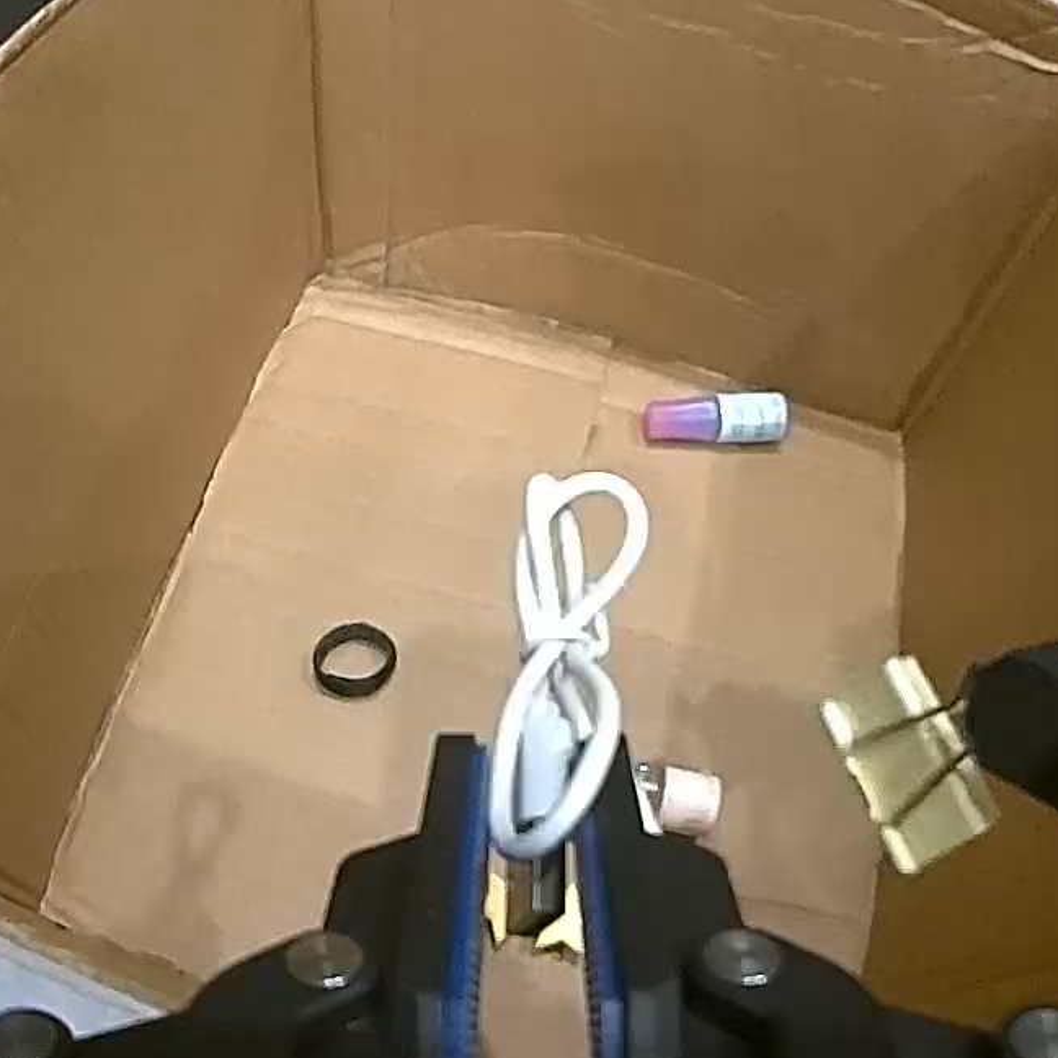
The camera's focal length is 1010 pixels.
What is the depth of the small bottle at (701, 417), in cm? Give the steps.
Physical size ~ 5.5 cm
Endpoints: (642, 417), (787, 417)
Size in pixels = 787 - 642 = 145 px
Depth = focal length * physical size / size in pixels = 1010 * 5.5 / 145 = 38.3 cm
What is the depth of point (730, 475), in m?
0.364
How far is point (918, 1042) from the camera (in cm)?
7.0
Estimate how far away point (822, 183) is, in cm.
28.5
